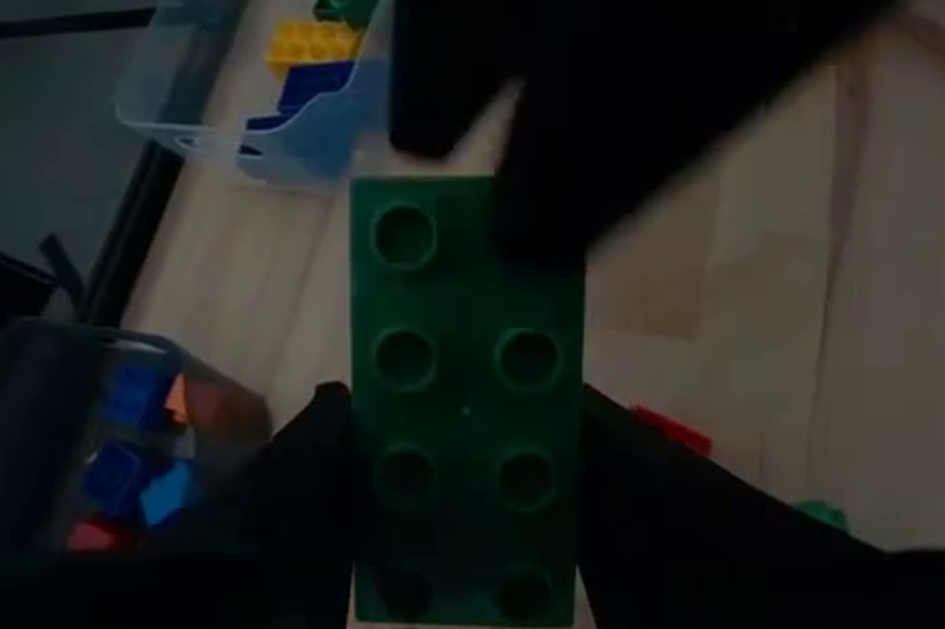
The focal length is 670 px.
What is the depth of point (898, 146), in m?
0.283
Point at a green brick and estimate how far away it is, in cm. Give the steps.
Pixel: (466, 322)
Endpoints: (467, 179), (467, 623)
Apparent span = 623 - 179 = 444 px
Real span ≈ 6.1 cm
Depth = focal length · real span / apparent span = 670 · 6.1 / 444 = 9.2 cm
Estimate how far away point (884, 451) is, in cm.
24.8
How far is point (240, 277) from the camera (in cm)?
40.5
